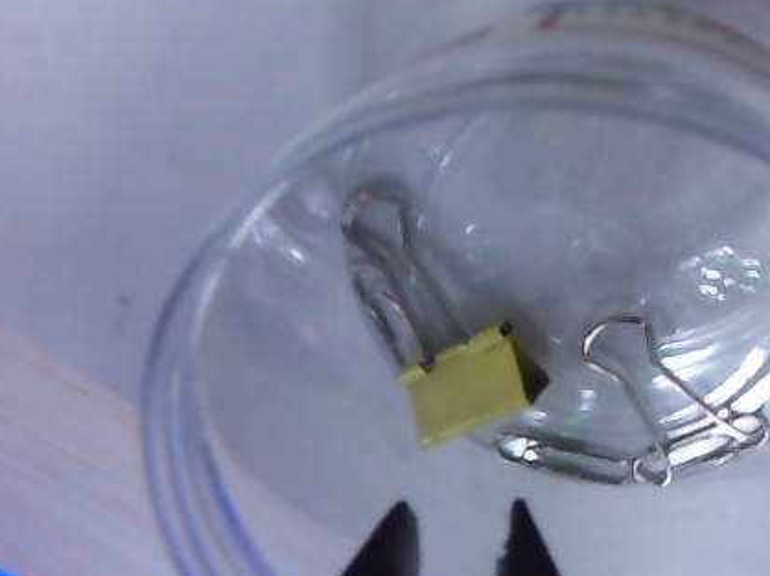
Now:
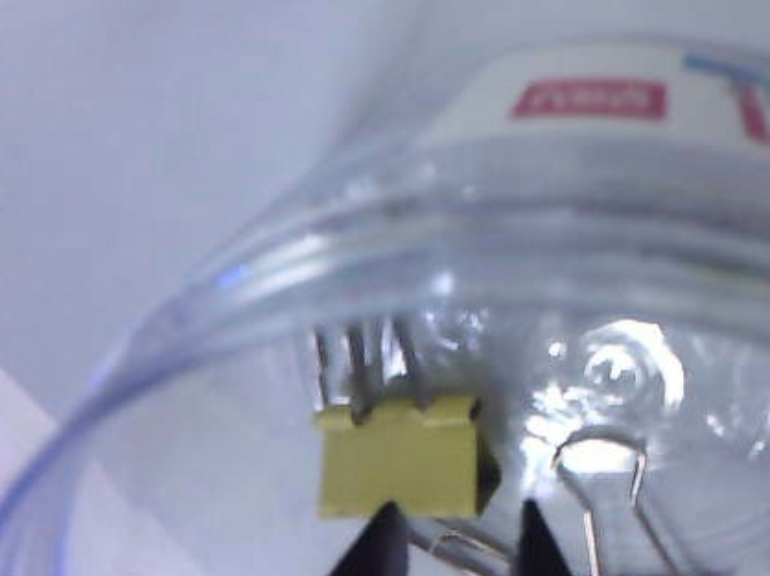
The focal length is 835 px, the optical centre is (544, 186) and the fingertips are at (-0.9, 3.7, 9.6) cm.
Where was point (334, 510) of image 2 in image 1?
[430, 440]
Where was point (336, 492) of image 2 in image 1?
[428, 426]
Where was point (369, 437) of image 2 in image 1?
[438, 377]
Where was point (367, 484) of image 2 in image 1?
[449, 413]
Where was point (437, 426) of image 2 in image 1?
[481, 348]
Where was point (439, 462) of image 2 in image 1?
[493, 377]
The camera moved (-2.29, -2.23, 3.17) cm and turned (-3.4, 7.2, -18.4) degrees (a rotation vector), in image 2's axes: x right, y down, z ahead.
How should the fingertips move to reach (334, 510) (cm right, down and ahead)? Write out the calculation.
In image 1: (430, 440)
Lens distortion: small
With the camera's turn undone = (430, 440) rotated by (3.4, -7.2, 18.4) degrees = (256, 328)
Shift in y = 328 - 510 = -182 px
Pixels from centre = 328 - 186 = 142 px
Depth = (focal length * move down - pixels from centre * move ahead) / shift = (835 * (-2.23) - 142 * 3.17) / (-182) = (-1862.05 - 450.14) / (-182) = -2312.19 / (-182) = 12.7 cm
Right of the camera = (x - centre x) * depth / focal length = (334 - 544) * 12.7 / 835 = -3.2 cm
Down from the camera = (y - centre y) * depth / focal length = (510 - 186) * 12.7 / 835 = 4.9 cm
From the fingertips = (right, down, depth) - fingertips = (-3.2, 4.9, 12.7) - (-0.9, 3.7, 9.6) = (-2.3, 1.2, 3.1) cm
Would closing now pinch that exact spot? no
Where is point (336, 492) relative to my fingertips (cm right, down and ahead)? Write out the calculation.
In image 1: (428, 426)
Lens distortion: small
With the camera's turn undone = (428, 426) rotated by (3.4, -7.2, 18.4) degrees = (259, 314)
Shift in y = 314 - 492 = -178 px
Pixels from centre = 314 - 186 = 128 px
Depth = (focal length * move down - pixels from centre * move ahead) / shift = (835 * (-2.23) - 128 * 3.17) / (-178) = (-1862.05 - 405.76) / (-178) = -2267.81 / (-178) = 12.7 cm
Right of the camera = (x - centre x) * depth / focal length = (336 - 544) * 12.7 / 835 = -3.2 cm
Down from the camera = (y - centre y) * depth / focal length = (492 - 186) * 12.7 / 835 = 4.7 cm
From the fingertips = (right, down, depth) - fingertips = (-3.2, 4.7, 12.7) - (-0.9, 3.7, 9.6) = (-2.3, 1.0, 3.1) cm
Would closing now pinch that exact spot? no
